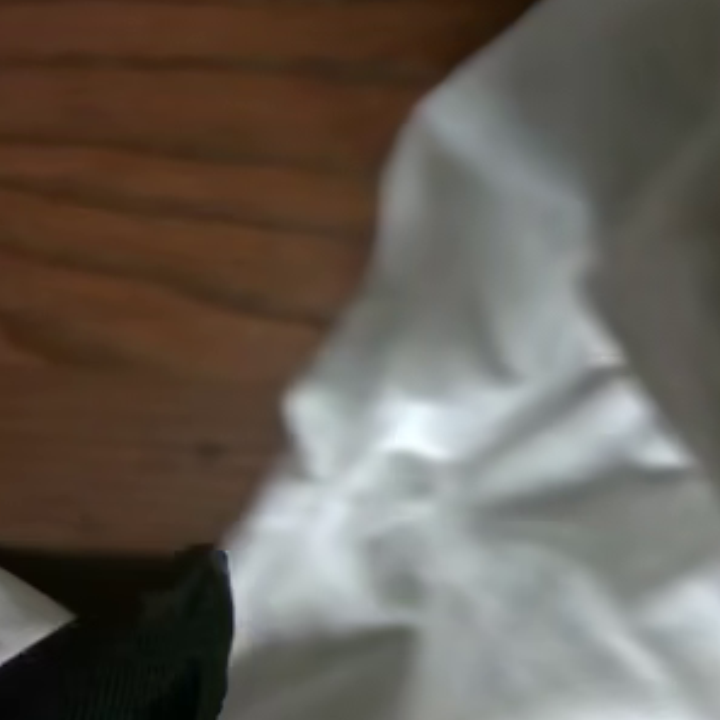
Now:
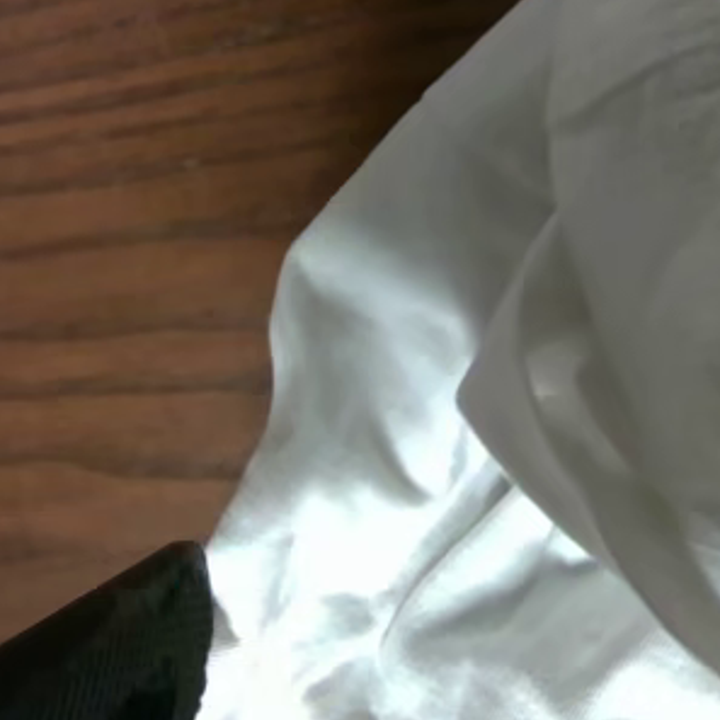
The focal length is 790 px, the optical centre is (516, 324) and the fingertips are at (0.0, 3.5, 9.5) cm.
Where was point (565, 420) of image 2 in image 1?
[685, 324]
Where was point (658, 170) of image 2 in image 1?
out of view
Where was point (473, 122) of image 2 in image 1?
out of view
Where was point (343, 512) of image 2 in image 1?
[427, 379]
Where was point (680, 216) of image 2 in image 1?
out of view
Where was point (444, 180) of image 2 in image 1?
[601, 56]
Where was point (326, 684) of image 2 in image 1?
[378, 540]
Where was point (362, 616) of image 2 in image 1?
[425, 483]
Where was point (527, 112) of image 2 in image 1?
out of view
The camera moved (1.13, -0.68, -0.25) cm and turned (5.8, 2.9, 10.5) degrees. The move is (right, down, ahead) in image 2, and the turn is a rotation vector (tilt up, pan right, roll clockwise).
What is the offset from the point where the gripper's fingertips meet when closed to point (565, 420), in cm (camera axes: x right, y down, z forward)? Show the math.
In image 1: (685, 324)
Lens distortion: small
Without the rotation = (685, 324) rotated by (-5.8, -2.9, -10.5) degrees = (649, 376)
Disparity in x = 649 - 565 = 84 px
Pixels from centre = 649 - 516 = 133 px
Depth = (focal length * move right - pixels from centre * move ahead) / disparity = (790 * 1.13 - 133 * (-0.25)) / 84 = (892.7 - (-33.25)) / 84 = 925.95 / 84 = 11.0 cm
Right of the camera = (x - centre x) * depth / focal length = (565 - 516) * 11.0 / 790 = 0.7 cm
Down from the camera = (y - centre y) * depth / focal length = (420 - 324) * 11.0 / 790 = 1.3 cm
From the fingertips = (right, down, depth) - fingertips = (0.7, 1.3, 11.0) - (0.0, 3.5, 9.5) = (0.7, -2.2, 1.5) cm
If I closed now, would that point be between the fingertips? no
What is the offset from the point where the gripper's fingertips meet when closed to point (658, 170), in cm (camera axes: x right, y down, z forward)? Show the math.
In image 1: out of view, so can't triangulate
Depth ~ 9.9 cm
Right of the camera = (x - centre x) * depth / focal length = (658 - 516) * 9.9 / 790 = 1.8 cm
Down from the camera = (y - centre y) * depth / focal length = (170 - 324) * 9.9 / 790 = -1.9 cm
From the fingertips = (right, down, depth) - fingertips = (1.8, -1.9, 9.9) - (0.0, 3.5, 9.5) = (1.8, -5.4, 0.4) cm
If I closed now, would that point be between the fingertips? no
